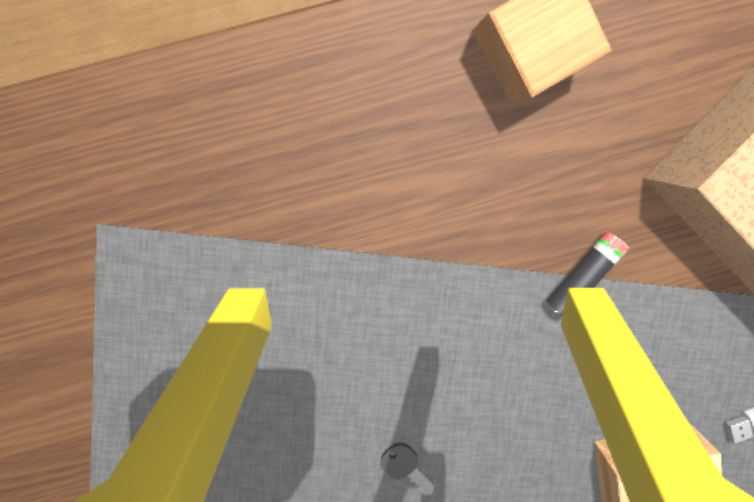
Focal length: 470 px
### The block at (542,36), relative to the gripper: left side or right side?
[a] right
[b] left
a

### The battery, relative to the gripper: left side or right side?
[a] right
[b] left
a

### Point (352,450), relative to the gripper: left side or right side?
[a] right
[b] left
b

### Point (709,322), relative to the gripper: left side or right side?
[a] right
[b] left
a

